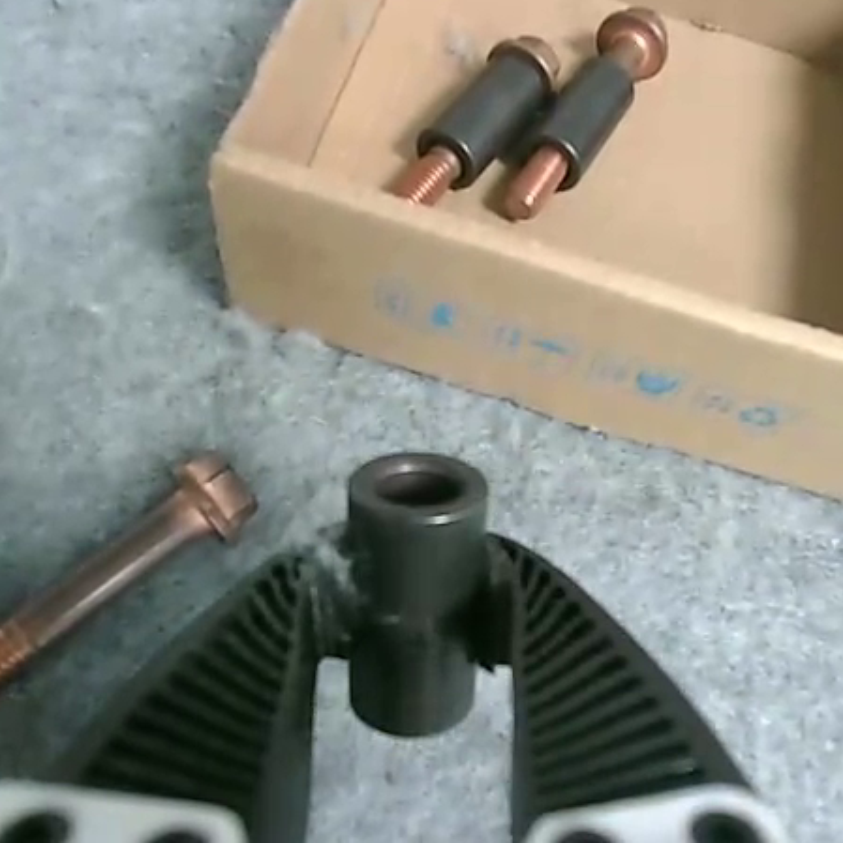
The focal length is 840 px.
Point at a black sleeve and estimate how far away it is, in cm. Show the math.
Pixel: (415, 571)
Edges: (360, 597), (487, 590)
Span in the image = √((487 - 360)² + (597 - 590)²) = 127 px
True span ≈ 1.7 cm
Depth = focal length · true span / span in the image = 840 · 1.7 / 127 = 11.2 cm
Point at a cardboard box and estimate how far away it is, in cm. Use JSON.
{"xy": [588, 372], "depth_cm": 17.2}
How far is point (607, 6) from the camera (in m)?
0.26
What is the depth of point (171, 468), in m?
0.17
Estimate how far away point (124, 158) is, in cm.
20.6
